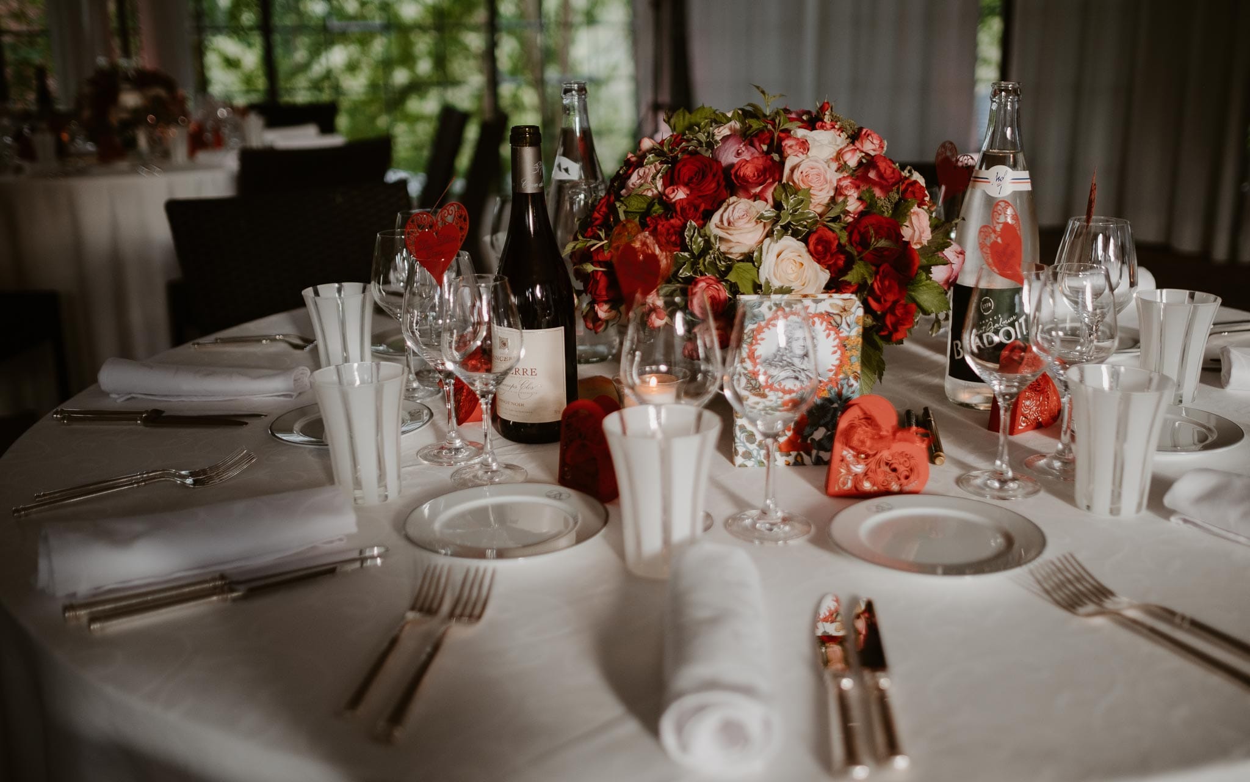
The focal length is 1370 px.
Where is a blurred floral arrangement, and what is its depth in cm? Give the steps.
Pixel: (770, 219)
Edges: (597, 208), (961, 253)
Size in pixels = sqrt((961 - 597)^2 + (253 - 208)^2) = 367 px
Actual size: about 32.3 cm
Distance = focal length * actual size / size in pixels = 1370 * 32.3 / 367 = 120.6 cm
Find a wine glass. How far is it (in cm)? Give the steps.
Pixel: (770, 399)
Edges: (768, 542), (773, 299)
Size in pixels = sqrt((773 - 768)^2 + (542 - 299)^2) = 243 px
Actual size: about 18.2 cm
Distance = focal length * actual size / size in pixels = 1370 * 18.2 / 243 = 102.6 cm
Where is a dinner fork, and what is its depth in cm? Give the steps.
Pixel: (143, 478)
Edges: (13, 511), (255, 458)
Size in pixels = sqrt((255 - 13)^2 + (511 - 458)^2) = 248 px
Actual size: about 20.7 cm
Distance = focal length * actual size / size in pixels = 1370 * 20.7 / 248 = 114.4 cm
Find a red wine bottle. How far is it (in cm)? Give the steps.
Pixel: (535, 305)
Edges: (528, 125), (542, 440)
Size in pixels = sqrt((542 - 528)^2 + (440 - 125)^2) = 315 px
Actual size: about 28.8 cm
Distance = focal length * actual size / size in pixels = 1370 * 28.8 / 315 = 125.3 cm
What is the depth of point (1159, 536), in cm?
101.6
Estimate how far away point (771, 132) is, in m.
1.233
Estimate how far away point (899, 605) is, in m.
0.925
